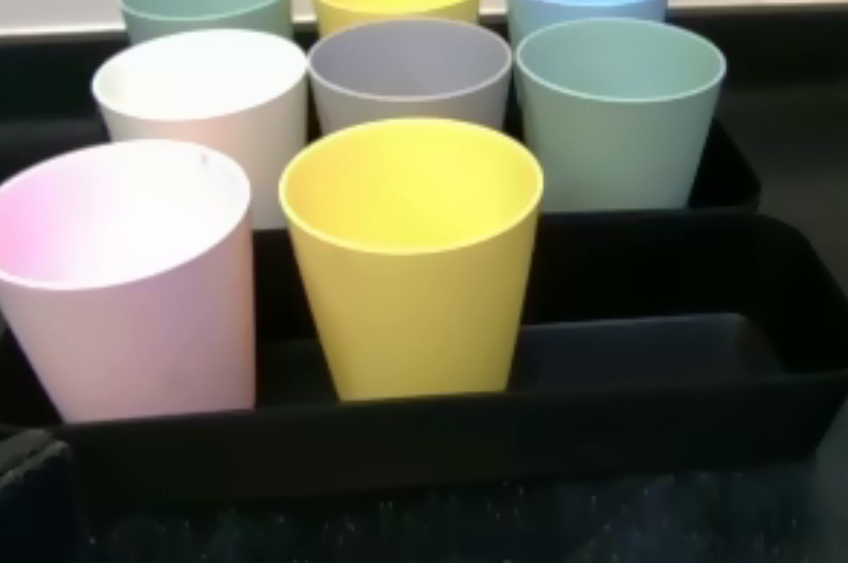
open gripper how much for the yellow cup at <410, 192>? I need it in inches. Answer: 2.5 inches.
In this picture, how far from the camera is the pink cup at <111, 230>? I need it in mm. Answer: 288 millimeters.
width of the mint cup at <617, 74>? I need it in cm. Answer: 6.6 centimeters.
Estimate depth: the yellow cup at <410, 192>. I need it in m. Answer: 0.302 meters.
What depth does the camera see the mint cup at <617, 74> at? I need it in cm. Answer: 38.6 centimeters.
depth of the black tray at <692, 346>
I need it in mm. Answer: 338 millimeters.
